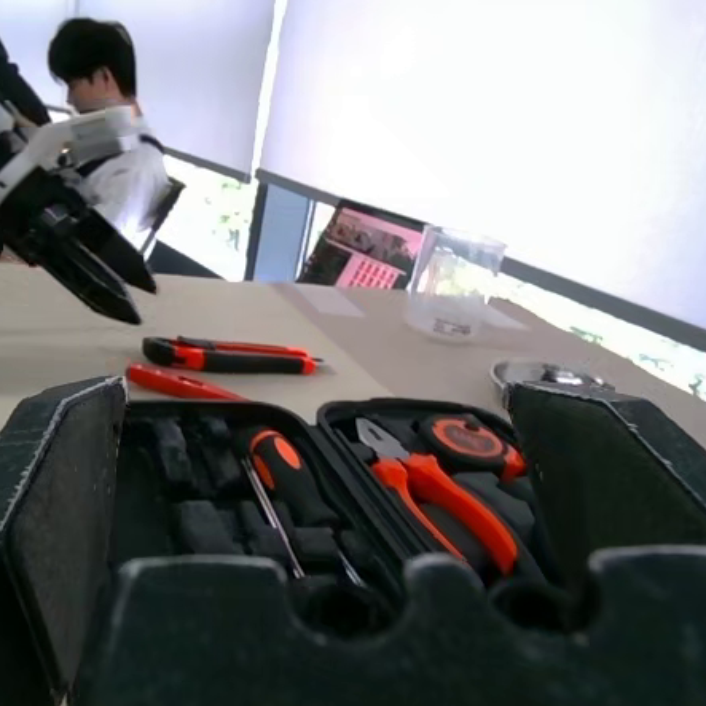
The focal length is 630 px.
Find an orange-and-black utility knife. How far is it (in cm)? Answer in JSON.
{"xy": [182, 354], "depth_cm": 48.1}
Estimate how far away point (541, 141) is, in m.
0.962
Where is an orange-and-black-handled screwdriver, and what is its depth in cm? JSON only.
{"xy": [278, 462], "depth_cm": 33.6}
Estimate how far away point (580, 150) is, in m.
0.908
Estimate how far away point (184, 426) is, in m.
0.366
